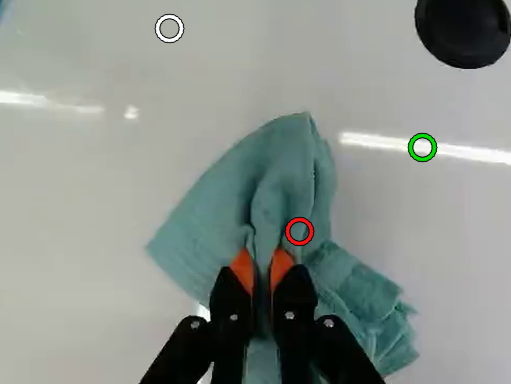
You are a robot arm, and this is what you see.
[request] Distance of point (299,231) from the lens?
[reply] 6 inches.
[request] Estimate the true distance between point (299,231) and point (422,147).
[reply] 6 inches.
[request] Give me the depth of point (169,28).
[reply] 9 inches.
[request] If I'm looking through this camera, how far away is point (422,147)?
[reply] 9 inches.
